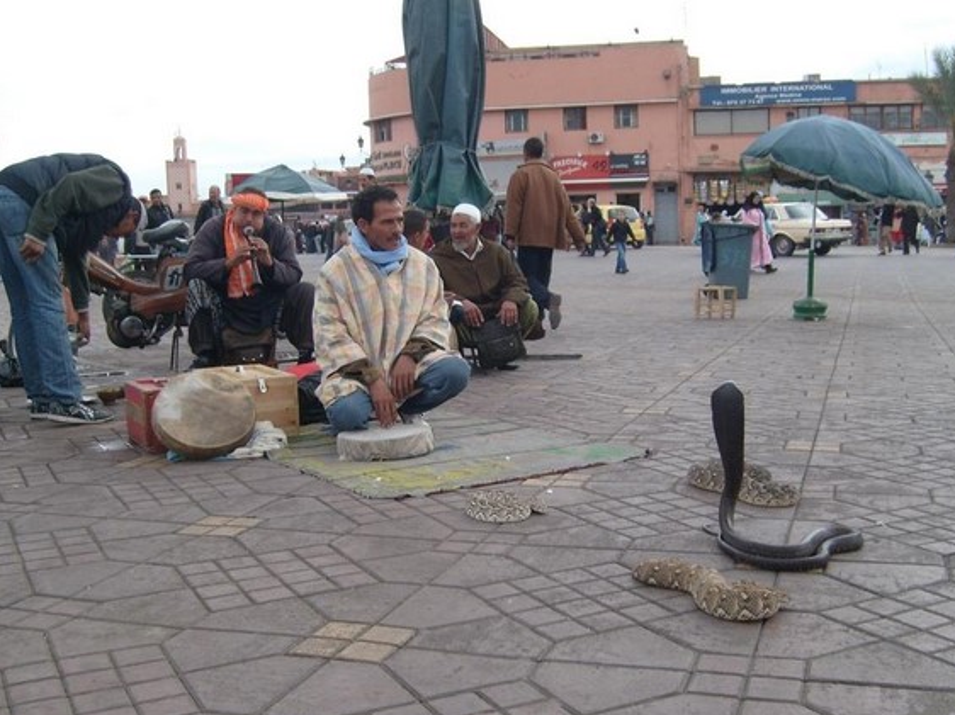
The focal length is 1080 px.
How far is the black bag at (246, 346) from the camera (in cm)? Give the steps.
Endpoints: (222, 345), (276, 345)
Actual size ≈ 37.4 cm
Size in pixels = 276 - 222 = 54 px
Distance from the camera = focal length · actual size / size in pixels = 1080 · 37.4 / 54 = 748.0 cm
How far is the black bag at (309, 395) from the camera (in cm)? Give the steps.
Endpoints: (308, 373), (314, 424)
Actual size ≈ 29.7 cm
Size in pixels = √((314 - 308)² + (424 - 373)²) = 51 px
Distance from the camera = focal length · actual size / size in pixels = 1080 · 29.7 / 51 = 628.9 cm
